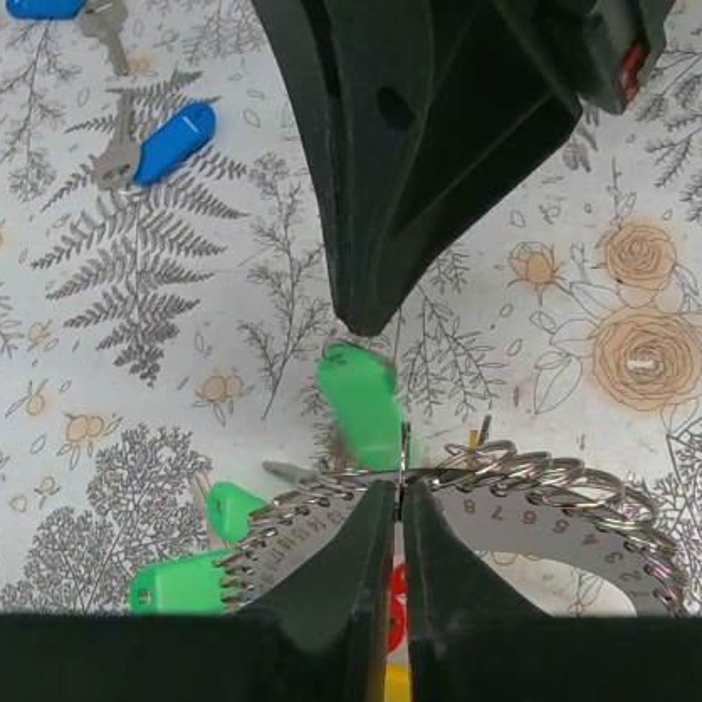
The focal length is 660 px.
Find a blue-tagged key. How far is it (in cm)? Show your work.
Position in the image: (185, 133)
Opposite edges: (134, 176), (212, 110)
Apparent size = √((212 - 134)² + (176 - 110)²) = 102 px
Actual size ≈ 4.6 cm
Depth = focal length · actual size / apparent size = 660 · 4.6 / 102 = 29.8 cm
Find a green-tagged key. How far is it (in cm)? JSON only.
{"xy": [182, 586], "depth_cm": 23.2}
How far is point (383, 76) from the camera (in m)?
0.111
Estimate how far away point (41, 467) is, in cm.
26.1
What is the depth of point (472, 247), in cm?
25.8
